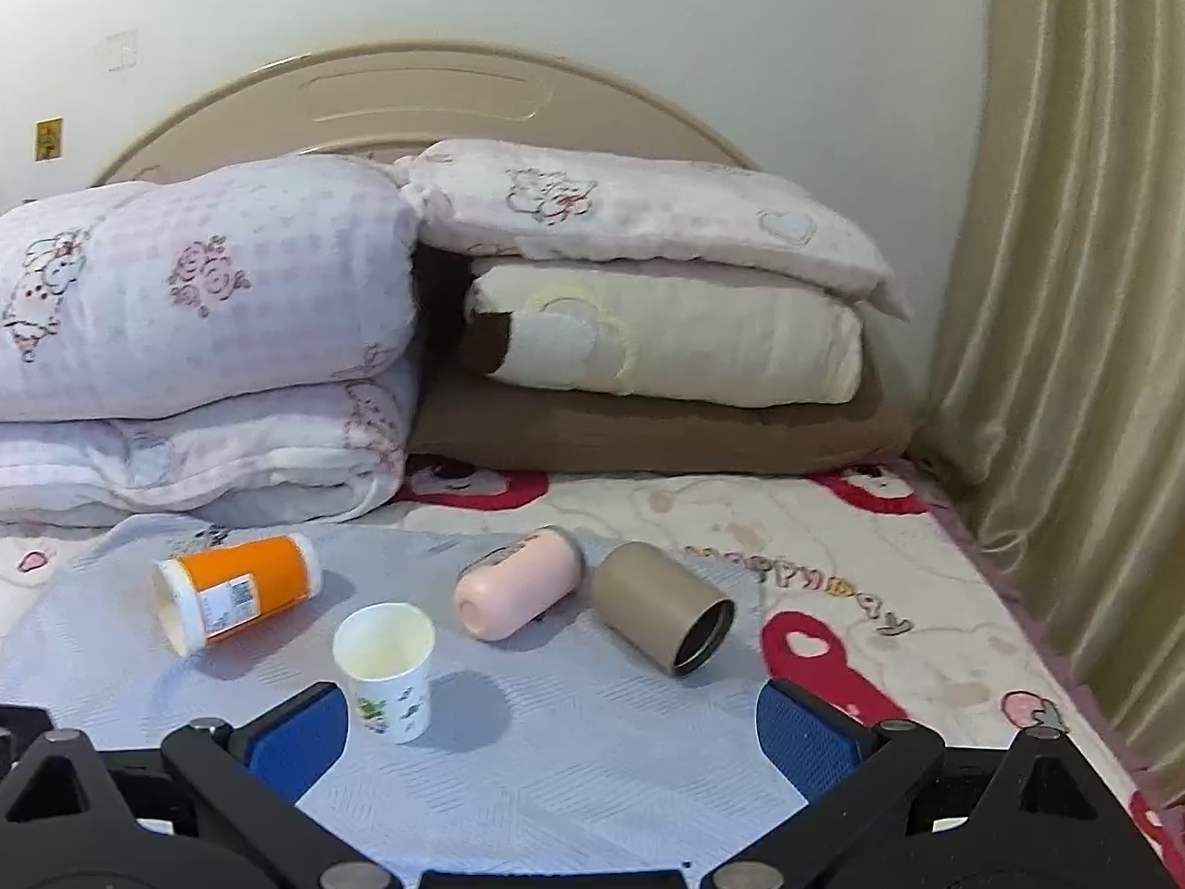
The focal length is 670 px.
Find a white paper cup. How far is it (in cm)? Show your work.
Position in the image: (382, 649)
Edge pixels: (383, 604), (383, 736)
Apparent size = 736 − 604 = 132 px
Real size ≈ 9.1 cm
Distance = focal length × real size / apparent size = 670 × 9.1 / 132 = 46.2 cm
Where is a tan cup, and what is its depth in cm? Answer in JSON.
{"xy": [670, 613], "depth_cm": 49.6}
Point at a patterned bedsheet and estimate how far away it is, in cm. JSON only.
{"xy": [883, 617], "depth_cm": 63.4}
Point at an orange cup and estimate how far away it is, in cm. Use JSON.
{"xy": [218, 593], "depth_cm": 46.4}
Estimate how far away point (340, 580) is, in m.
0.59
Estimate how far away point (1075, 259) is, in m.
0.78
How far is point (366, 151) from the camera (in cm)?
91.5
